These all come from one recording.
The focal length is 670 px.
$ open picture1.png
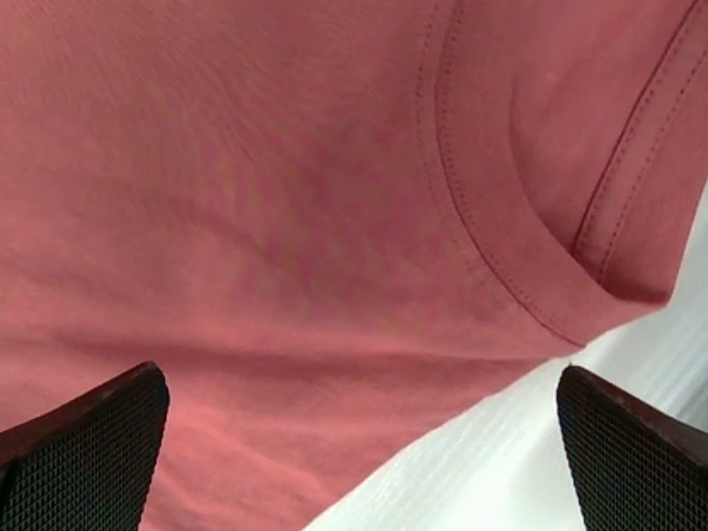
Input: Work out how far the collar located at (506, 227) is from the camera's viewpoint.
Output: 17.8cm
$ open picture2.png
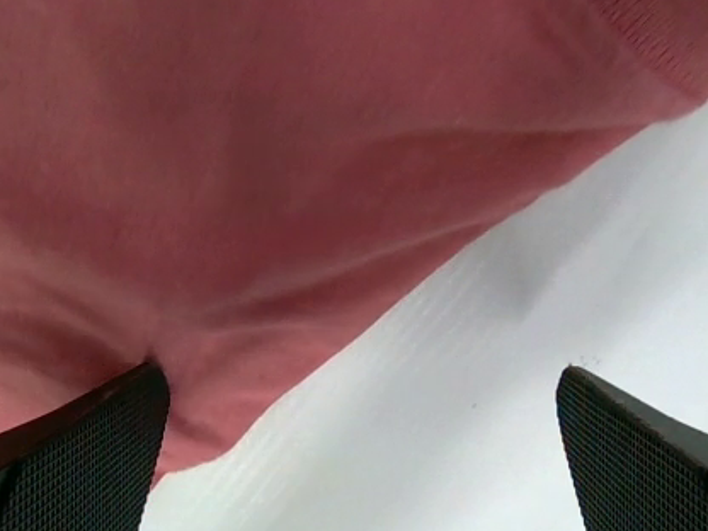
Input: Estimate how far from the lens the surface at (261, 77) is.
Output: 11.4cm
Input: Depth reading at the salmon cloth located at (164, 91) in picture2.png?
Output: 11.3cm
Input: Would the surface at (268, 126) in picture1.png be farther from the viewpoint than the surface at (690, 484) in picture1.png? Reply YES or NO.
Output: YES
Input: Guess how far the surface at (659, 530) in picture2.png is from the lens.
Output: 9.4cm
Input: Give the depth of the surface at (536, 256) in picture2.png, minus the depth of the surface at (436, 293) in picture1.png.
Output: -2.9cm
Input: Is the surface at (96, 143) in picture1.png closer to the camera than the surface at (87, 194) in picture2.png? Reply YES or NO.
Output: NO
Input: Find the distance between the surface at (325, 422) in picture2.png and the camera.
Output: 17.6cm
